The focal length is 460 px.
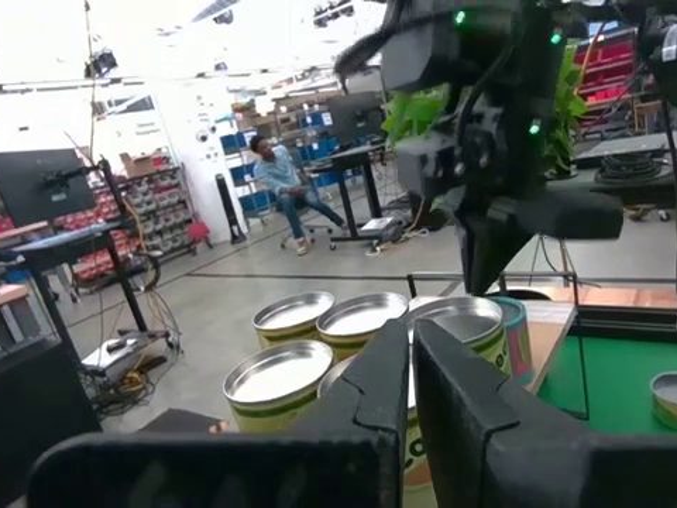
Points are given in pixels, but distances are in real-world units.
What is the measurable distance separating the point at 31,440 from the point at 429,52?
8.166 ft

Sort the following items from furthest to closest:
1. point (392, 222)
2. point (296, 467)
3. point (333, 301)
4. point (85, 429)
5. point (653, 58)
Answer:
1. point (392, 222)
2. point (85, 429)
3. point (653, 58)
4. point (333, 301)
5. point (296, 467)

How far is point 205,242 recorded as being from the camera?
586.6 cm

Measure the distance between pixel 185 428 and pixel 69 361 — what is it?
627mm

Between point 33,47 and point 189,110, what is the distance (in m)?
1.521

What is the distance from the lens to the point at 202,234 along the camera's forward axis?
5764 millimetres

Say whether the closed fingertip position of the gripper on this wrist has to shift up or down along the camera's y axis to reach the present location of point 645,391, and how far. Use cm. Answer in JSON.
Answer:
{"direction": "down", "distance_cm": 14.1}

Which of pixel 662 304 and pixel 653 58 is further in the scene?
pixel 662 304

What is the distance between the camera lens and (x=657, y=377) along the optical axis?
0.474 meters

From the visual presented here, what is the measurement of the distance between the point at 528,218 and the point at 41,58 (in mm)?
5618

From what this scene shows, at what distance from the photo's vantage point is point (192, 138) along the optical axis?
5515 millimetres

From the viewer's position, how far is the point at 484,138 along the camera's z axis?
29.5 centimetres

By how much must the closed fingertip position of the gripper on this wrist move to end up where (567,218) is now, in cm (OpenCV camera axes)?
(11.7, -4.1, 15.1)

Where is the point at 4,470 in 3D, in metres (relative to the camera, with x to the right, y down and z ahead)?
(-1.417, 0.923, 2.014)

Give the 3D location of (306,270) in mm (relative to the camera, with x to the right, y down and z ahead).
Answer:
(-281, 148, 4193)

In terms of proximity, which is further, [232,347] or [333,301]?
[232,347]

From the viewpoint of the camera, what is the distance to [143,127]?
5.327m

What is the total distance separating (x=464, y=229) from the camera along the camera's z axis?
1.162 ft

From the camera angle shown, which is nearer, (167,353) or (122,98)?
(167,353)

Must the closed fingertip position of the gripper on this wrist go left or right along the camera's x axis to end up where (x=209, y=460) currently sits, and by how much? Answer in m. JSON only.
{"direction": "left", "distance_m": 0.027}

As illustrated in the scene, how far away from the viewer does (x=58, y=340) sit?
7.350 ft

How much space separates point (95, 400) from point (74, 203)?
3.897 feet

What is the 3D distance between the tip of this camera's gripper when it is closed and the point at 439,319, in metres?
0.184

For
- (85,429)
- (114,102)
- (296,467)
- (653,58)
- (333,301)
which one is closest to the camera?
(296,467)

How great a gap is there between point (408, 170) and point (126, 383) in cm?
306.6

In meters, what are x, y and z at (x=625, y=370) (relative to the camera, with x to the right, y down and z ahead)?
(0.365, 0.148, 0.554)

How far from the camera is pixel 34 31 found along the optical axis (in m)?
4.582
